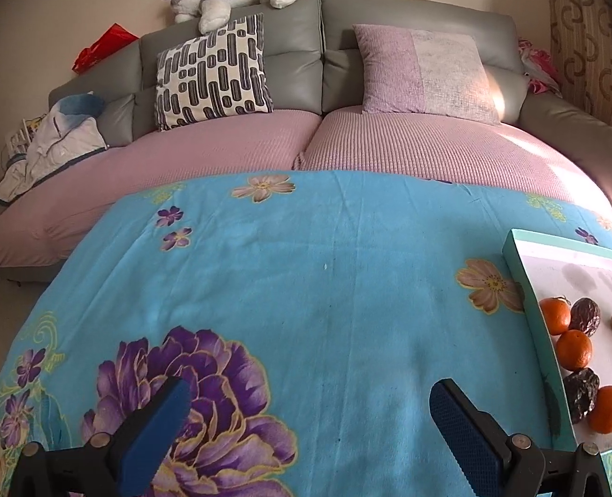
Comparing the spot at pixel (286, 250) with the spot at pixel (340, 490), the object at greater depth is the spot at pixel (286, 250).
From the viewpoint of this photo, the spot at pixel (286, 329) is 0.216 m away.
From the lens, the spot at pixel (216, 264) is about 0.282 m away.
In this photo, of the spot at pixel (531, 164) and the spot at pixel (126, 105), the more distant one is the spot at pixel (126, 105).
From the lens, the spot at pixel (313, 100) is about 0.895 m away.
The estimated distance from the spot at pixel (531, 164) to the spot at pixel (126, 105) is 1.402 m.
